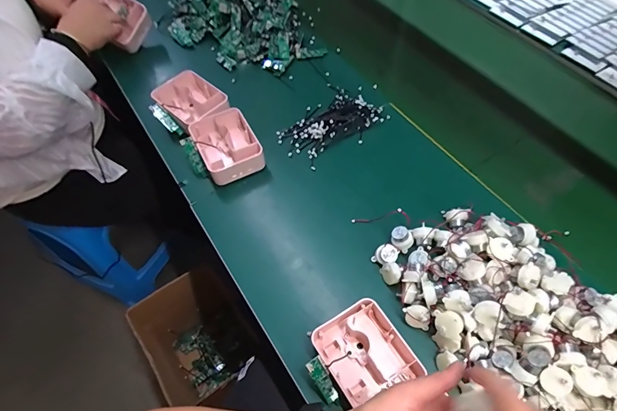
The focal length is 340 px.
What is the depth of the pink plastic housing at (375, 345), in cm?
45.4
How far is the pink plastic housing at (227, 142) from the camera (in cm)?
62.4
